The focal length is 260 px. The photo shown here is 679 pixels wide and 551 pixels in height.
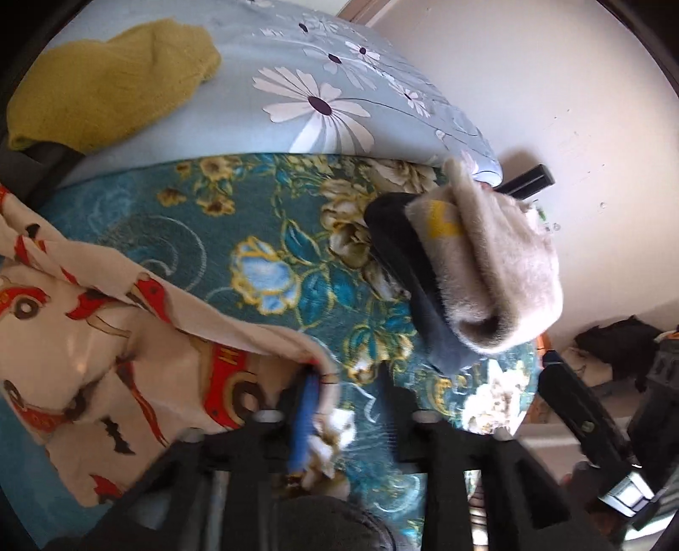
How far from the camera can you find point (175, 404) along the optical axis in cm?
15.3

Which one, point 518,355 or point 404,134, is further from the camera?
point 518,355

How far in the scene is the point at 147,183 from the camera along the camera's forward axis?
20.0 cm

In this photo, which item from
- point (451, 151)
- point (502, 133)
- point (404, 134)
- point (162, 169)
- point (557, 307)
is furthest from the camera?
point (502, 133)

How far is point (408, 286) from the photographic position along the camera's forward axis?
26.7 centimetres

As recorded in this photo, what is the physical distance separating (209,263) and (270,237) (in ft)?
0.24

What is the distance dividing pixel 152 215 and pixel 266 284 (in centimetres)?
14.2

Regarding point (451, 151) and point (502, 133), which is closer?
point (451, 151)

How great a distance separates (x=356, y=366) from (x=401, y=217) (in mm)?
170

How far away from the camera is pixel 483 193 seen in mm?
250

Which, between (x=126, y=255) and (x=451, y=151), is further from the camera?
(x=451, y=151)

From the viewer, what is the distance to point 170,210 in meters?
0.21

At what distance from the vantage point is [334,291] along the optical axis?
0.957ft

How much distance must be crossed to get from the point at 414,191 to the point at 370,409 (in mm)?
383

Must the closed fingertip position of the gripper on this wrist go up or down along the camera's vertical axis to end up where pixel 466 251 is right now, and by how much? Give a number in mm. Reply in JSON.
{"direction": "up", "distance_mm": 78}

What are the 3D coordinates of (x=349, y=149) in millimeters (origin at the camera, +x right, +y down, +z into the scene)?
(10, -232, 363)

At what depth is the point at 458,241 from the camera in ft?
0.75

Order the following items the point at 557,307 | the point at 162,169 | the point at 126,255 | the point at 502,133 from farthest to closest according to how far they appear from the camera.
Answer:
the point at 502,133
the point at 557,307
the point at 162,169
the point at 126,255

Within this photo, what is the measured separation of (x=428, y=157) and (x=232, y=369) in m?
0.53

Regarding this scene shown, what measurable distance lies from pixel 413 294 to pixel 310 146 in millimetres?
246

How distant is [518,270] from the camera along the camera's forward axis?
0.23m

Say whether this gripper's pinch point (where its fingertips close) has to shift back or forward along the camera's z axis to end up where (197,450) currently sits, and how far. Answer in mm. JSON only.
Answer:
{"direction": "back", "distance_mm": 73}

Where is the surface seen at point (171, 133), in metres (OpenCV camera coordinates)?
(-0.182, -0.174, 0.191)

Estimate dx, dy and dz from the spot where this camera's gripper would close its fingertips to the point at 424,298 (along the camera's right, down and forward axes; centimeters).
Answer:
(8.1, -3.4, 12.1)

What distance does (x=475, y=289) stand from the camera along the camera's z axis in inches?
8.75

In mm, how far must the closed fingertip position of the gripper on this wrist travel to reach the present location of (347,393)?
149

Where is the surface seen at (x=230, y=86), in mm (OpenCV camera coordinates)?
(-148, -279, 236)
